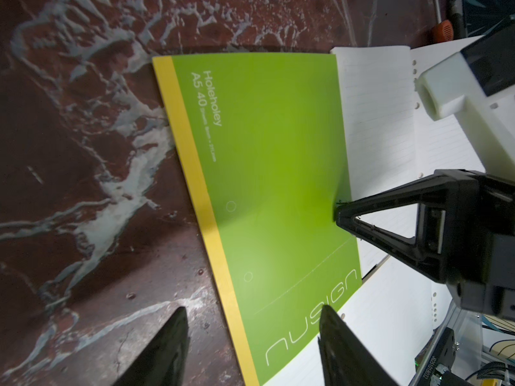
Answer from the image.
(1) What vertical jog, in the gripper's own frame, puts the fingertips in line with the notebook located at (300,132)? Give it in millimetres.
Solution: 50 millimetres up
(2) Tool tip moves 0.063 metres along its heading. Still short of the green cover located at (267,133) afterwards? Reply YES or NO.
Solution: YES
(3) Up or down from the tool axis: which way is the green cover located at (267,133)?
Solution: up
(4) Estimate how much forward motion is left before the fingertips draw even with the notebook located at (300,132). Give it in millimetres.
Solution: 111 millimetres
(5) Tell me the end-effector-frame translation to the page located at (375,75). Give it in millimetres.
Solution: 126 millimetres to the right / 88 millimetres up / 186 millimetres forward
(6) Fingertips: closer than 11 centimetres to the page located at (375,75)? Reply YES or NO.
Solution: NO
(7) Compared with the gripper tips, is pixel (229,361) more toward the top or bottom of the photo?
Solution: bottom
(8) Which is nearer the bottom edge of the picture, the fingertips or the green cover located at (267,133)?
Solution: the fingertips
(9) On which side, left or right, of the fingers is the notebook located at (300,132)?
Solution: right
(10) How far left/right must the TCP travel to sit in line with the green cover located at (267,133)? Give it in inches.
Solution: 0.4 inches to the right
